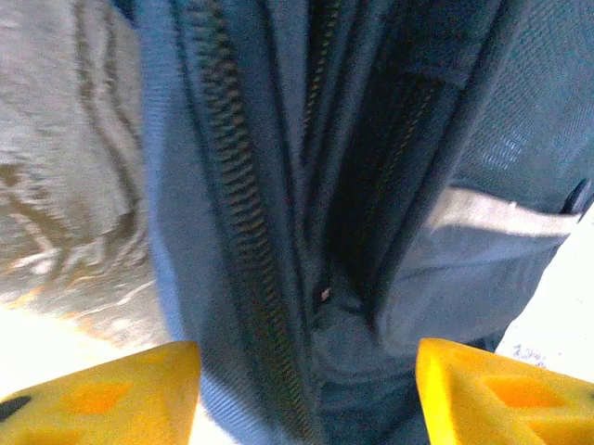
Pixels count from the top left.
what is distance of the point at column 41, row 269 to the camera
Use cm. About 9.5 cm.
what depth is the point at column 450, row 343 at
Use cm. About 8.5 cm.
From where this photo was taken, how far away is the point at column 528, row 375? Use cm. About 6.9 cm.
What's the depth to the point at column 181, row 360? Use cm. About 8.1 cm.
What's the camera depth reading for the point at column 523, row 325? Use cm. About 55.1 cm.
